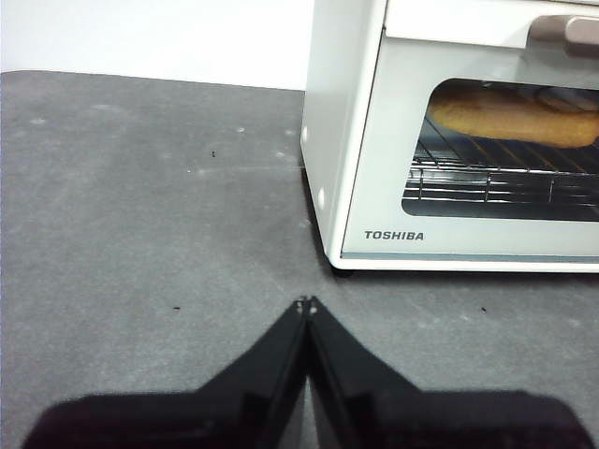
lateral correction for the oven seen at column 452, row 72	Right.
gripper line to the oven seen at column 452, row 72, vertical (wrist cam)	6.8cm up.
